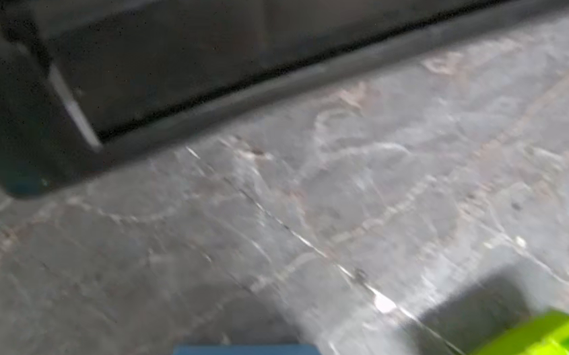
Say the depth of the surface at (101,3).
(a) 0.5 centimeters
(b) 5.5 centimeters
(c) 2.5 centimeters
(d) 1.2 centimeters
(b) 5.5 centimeters

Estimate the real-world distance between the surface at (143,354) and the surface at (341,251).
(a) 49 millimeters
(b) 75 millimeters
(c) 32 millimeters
(a) 49 millimeters

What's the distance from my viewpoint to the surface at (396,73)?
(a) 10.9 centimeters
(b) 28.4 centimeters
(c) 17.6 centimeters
(a) 10.9 centimeters

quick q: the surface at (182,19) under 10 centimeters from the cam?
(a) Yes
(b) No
(a) Yes

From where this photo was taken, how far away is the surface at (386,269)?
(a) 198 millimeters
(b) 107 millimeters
(b) 107 millimeters

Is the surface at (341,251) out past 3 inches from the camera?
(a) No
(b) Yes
(b) Yes

